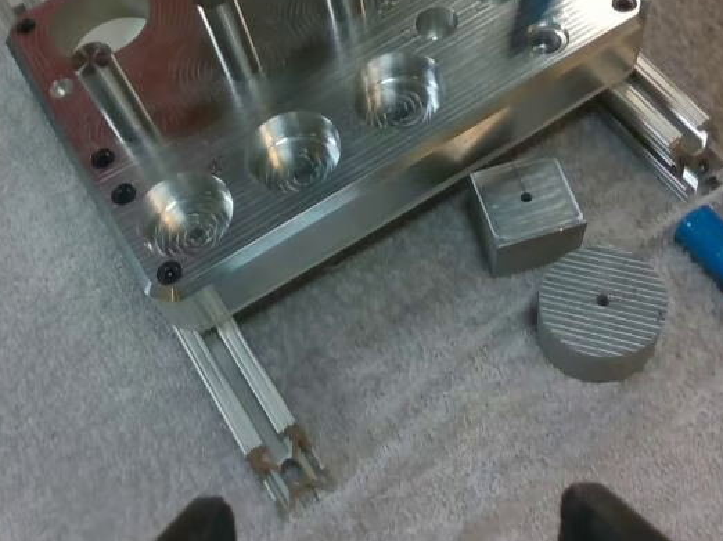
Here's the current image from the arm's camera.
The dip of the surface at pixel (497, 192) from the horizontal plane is 2°.
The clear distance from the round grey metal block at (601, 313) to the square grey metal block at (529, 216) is 1.0 cm.
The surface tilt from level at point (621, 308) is 1°.
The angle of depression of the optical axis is 61°.
